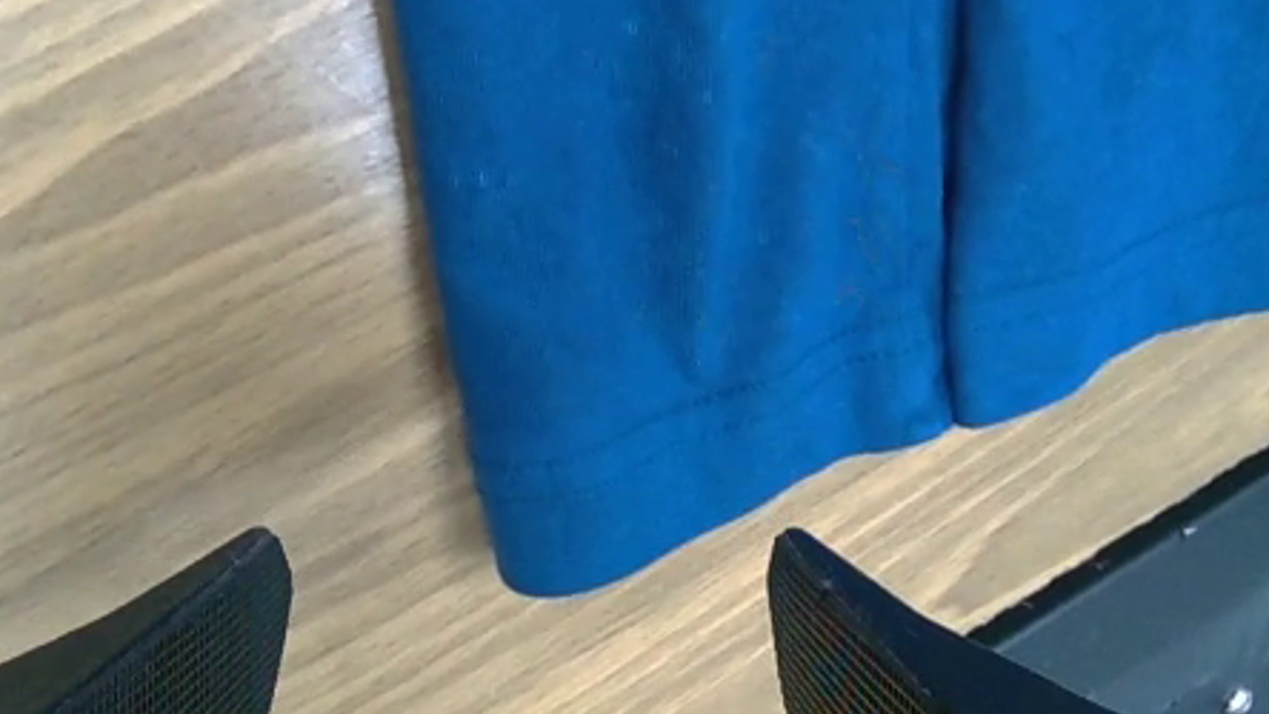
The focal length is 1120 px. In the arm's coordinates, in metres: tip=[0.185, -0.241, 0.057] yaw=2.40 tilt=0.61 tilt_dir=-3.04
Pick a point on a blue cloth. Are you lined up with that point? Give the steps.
Blue cloth: pixel (881, 69)
Where the gripper would land if lowered straight down: (414, 422)
Offset right in the image ≈ 0.085 m
Offset up in the image ≈ 0.052 m
Image right, in the arm's axes = (cos(yaw), sin(yaw)) = (cos(2.40), sin(2.40)) = (-0.737, 0.675)
Image up, in the arm's axes = (-sin(yaw), cos(yaw)) = (-0.675, -0.737)
Move = offset right * image right + offset up * image up = 0.085 * (-0.737, 0.675) + 0.052 * (-0.675, -0.737) = (-0.098, 0.019) m
Target = tip + move = (0.185, -0.241) + (-0.098, 0.019) = (0.087, -0.222) m
Distance to move = sqrt((-0.098)^2 + 0.019^2) = 0.100 m
Lined up (within 0.02 m)? 0.100 >= 0.02, so no
